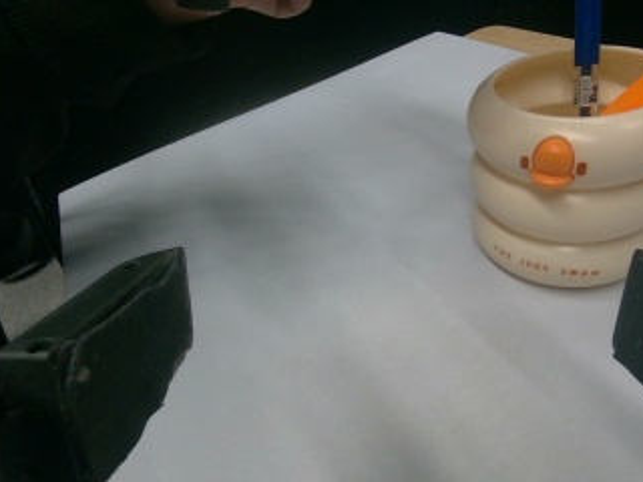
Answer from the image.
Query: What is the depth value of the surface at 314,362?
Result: 23.7 cm.
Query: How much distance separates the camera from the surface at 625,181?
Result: 17.4 cm.
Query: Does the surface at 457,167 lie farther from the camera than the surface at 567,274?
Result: Yes.
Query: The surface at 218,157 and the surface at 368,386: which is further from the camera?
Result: The surface at 218,157.
